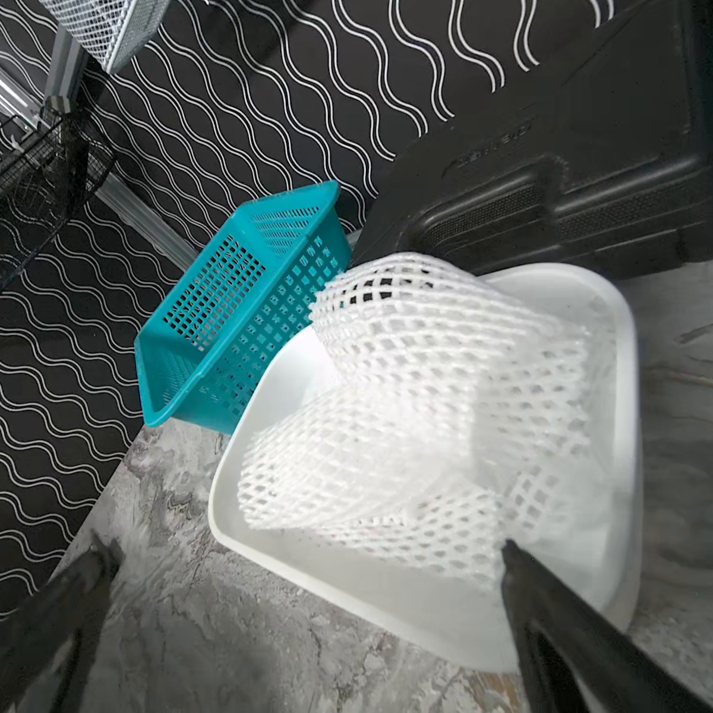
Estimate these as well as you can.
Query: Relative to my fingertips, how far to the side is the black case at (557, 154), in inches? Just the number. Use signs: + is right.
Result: 5.6
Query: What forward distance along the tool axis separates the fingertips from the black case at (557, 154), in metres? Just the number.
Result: 0.191
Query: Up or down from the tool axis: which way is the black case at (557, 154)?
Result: up
